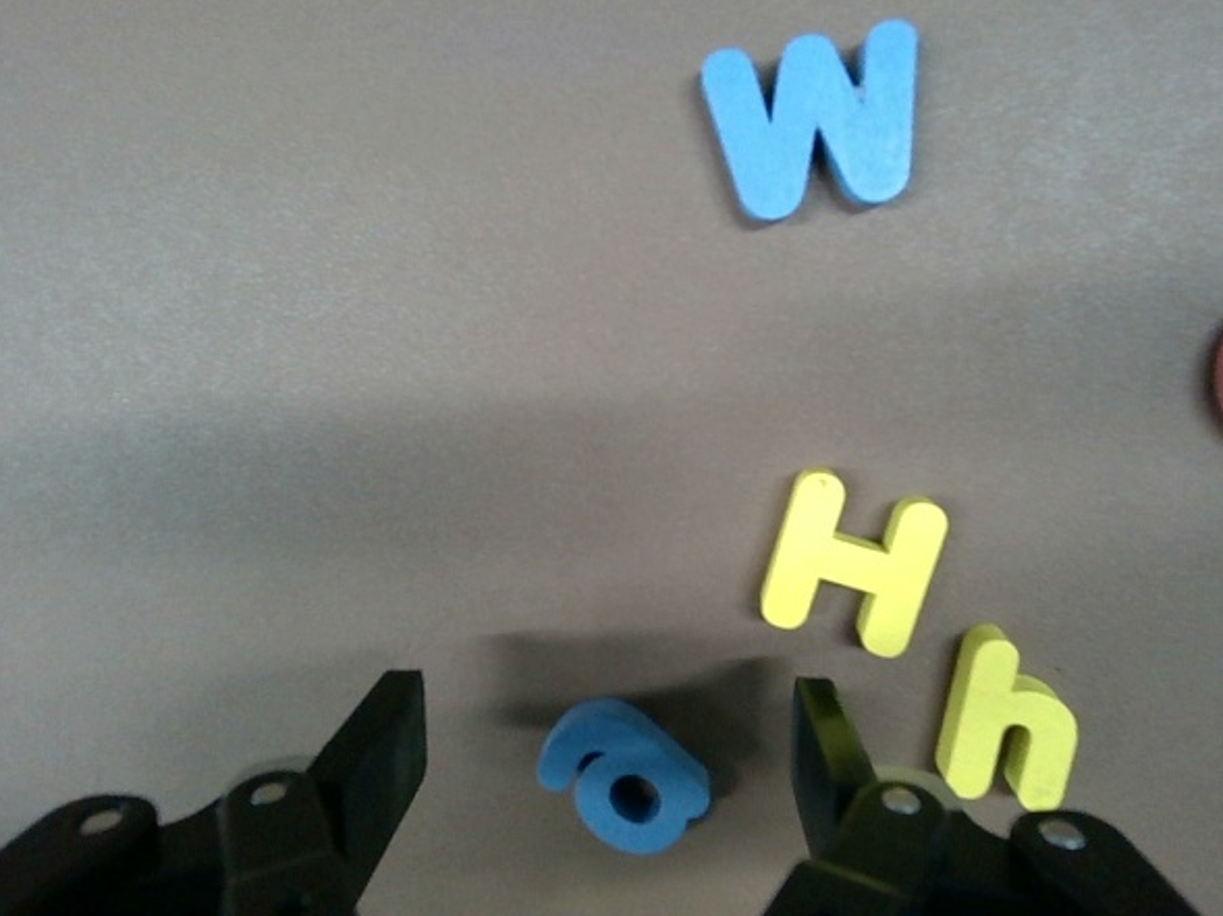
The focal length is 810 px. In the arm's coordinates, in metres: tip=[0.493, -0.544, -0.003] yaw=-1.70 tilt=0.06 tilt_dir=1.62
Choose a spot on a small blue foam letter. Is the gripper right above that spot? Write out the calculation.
Small blue foam letter: at (862, 121)
Going straight down, the gripper lands at: (607, 730)
Error right in the image ≈ 0.050 m
Error up in the image ≈ 0.117 m
Image right, in the arm's axes = (cos(yaw), sin(yaw)) = (cos(-1.70), sin(-1.70)) = (-0.129, -0.992)
Image up, in the arm's axes = (-sin(yaw), cos(yaw)) = (0.992, -0.129)
Move = error right · image right + error up · image up = 0.050 · (-0.129, -0.992) + 0.117 · (0.992, -0.129) = (0.110, -0.065) m
New position = tip + move = (0.493, -0.544) + (0.110, -0.065) = (0.603, -0.609) m
Distance to move = √(0.110² + (-0.065)²) = 0.128 m
Lined up (within 0.02 m)? 0.128 ≥ 0.02, so no
